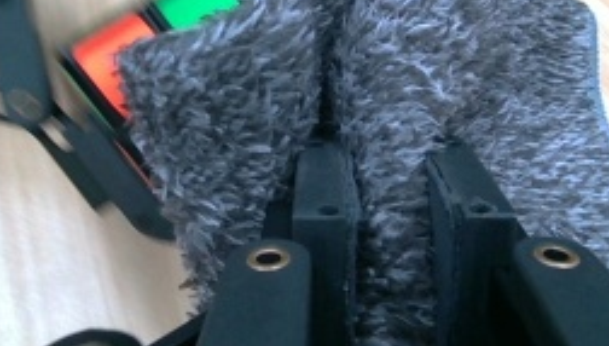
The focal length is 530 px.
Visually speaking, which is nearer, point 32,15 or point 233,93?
point 233,93

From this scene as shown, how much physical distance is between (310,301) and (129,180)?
0.254 ft

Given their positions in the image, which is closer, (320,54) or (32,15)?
(320,54)

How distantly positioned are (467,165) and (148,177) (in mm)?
77

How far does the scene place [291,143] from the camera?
0.300 ft

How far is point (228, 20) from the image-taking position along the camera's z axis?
3.47 inches

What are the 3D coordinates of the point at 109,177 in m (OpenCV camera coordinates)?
(-0.045, 0.001, 0.126)

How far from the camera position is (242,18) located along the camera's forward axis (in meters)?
0.088

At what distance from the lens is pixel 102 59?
126mm

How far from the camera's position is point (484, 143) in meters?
0.104

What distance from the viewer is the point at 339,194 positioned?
79mm

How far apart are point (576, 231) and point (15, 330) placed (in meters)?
0.176

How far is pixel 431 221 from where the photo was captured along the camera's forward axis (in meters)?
0.087

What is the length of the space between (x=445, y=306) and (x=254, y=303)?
0.106ft

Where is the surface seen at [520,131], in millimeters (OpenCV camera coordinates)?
(46, -9, 108)

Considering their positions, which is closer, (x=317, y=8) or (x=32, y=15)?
(x=317, y=8)

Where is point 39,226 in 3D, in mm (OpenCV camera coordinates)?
(-99, 20, 205)

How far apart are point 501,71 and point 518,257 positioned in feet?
0.173

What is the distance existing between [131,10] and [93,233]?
0.103m

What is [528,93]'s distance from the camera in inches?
4.39

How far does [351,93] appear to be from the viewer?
95 millimetres
